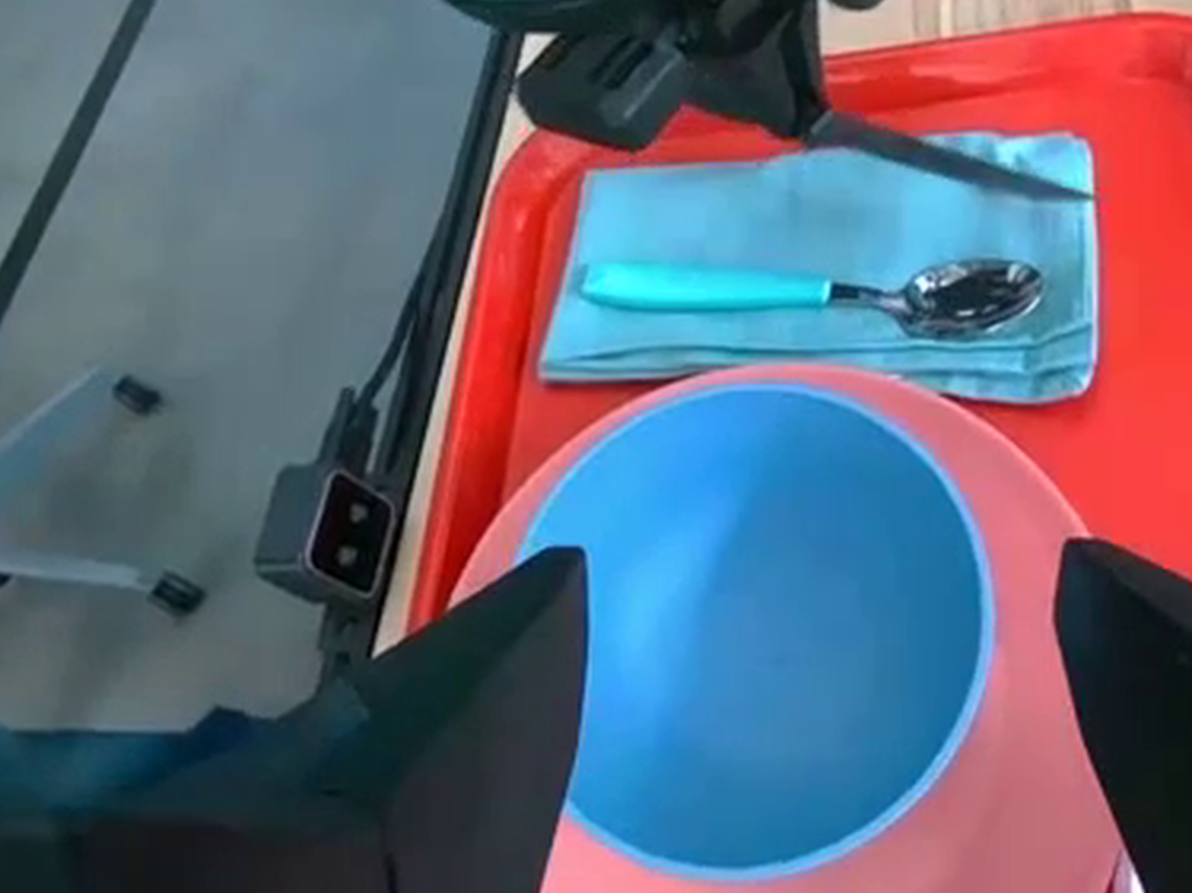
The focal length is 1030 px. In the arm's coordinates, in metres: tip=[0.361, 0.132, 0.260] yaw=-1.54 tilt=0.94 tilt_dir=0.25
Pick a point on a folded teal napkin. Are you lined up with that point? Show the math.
Folded teal napkin: pixel (837, 278)
Where the gripper would land if it went straight down: (998, 876)
Gap right in the picture: about -0.035 m
Gap up in the picture: about 0.234 m
Picture right, in the arm's axes = (cos(yaw), sin(yaw)) = (cos(-1.54), sin(-1.54)) = (0.031, -1.000)
Picture up, in the arm's axes = (-sin(yaw), cos(yaw)) = (1.000, 0.031)
Move = gap right * picture right + gap up * picture up = -0.035 * (0.031, -1.000) + 0.234 * (1.000, 0.031) = (0.233, 0.042) m
Goal = tip + move = (0.361, 0.132) + (0.233, 0.042) = (0.594, 0.174) m
Distance to move = sqrt(0.233^2 + 0.042^2) = 0.237 m
Lined up (within 0.02 m)? 0.237 >= 0.02, so no
